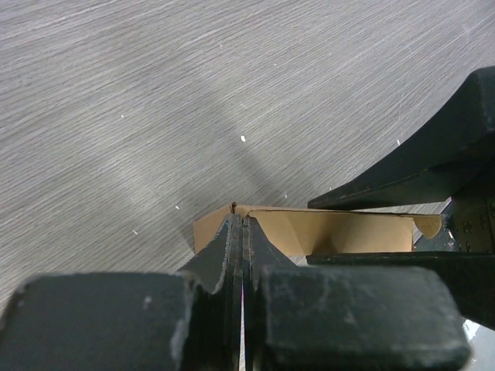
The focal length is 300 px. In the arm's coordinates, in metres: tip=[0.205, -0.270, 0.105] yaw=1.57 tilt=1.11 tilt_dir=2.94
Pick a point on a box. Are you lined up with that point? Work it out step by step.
Box: at (299, 232)
Going straight down, the gripper lands at: (203, 231)
Offset right in the picture ≈ 0.037 m
Offset up in the picture ≈ -0.003 m
Picture right, in the arm's axes = (cos(yaw), sin(yaw)) = (cos(1.57), sin(1.57)) = (0.001, 1.000)
Picture up, in the arm's axes = (-sin(yaw), cos(yaw)) = (-1.000, 0.001)
Move = offset right × picture right + offset up × picture up = 0.037 × (0.001, 1.000) + (-0.003) × (-1.000, 0.001) = (0.003, 0.037) m
New position = tip + move = (0.205, -0.270) + (0.003, 0.037) = (0.208, -0.233) m
Distance to move = √(0.003² + 0.037²) = 0.037 m
Lined up (within 0.02 m)? 0.037 ≥ 0.02, so no
